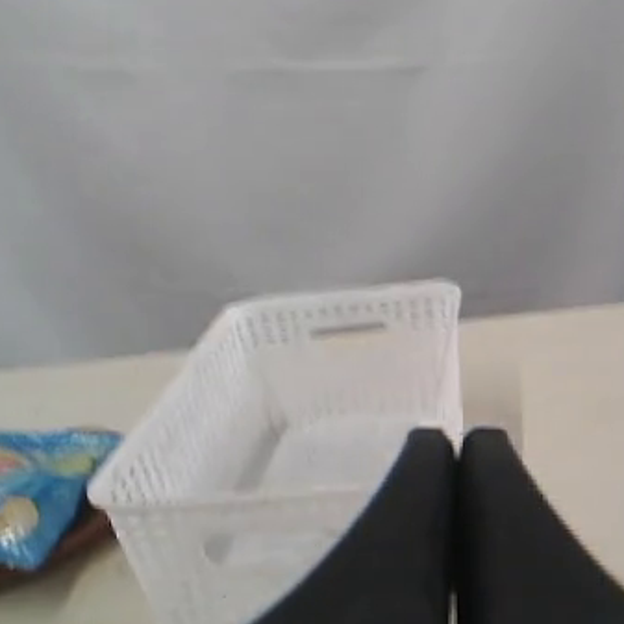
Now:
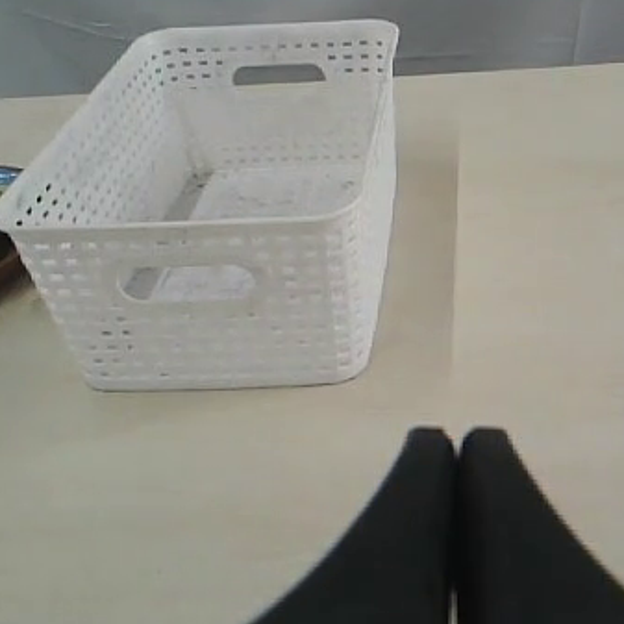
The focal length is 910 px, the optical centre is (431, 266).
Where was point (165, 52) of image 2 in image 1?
[249, 323]
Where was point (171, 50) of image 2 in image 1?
[254, 321]
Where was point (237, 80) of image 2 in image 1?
[313, 341]
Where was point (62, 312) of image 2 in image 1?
[148, 579]
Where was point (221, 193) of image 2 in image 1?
[295, 445]
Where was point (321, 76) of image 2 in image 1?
[389, 333]
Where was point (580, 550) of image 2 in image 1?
on the gripper
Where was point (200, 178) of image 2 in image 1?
[277, 432]
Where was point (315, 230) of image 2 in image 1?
hidden
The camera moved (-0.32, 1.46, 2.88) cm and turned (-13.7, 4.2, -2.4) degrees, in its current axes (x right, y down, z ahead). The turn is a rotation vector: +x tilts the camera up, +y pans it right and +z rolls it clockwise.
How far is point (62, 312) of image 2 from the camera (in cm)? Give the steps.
Match in image 1: (148, 579)
Lens distortion: small
With the camera's turn undone = (148, 579) rotated by (13.7, -4.2, 2.4) degrees = (81, 342)
Parallax in y = 342 - 312 = 30 px
Pixels from centre = 342 - 266 = 76 px
Depth = (focal length × move down - pixels from centre × move ahead) / parallax = (910 × 1.46 - 76 × 2.88) / 30 = (1328.6 - 218.88) / 30 = 1109.72 / 30 = 37.0 cm
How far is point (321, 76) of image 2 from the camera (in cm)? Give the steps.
Match in image 1: (389, 333)
Lens distortion: small
With the camera's turn undone = (389, 333) rotated by (13.7, -4.2, 2.4) degrees = (322, 110)
Parallax in y = 110 - 76 = 34 px
Pixels from centre = 110 - 266 = -156 px
Depth = (focal length × move down - pixels from centre × move ahead) / parallax = (910 × 1.46 - (-156) × 2.88) / 34 = (1328.6 - (-449.28)) / 34 = 1777.88 / 34 = 52.3 cm
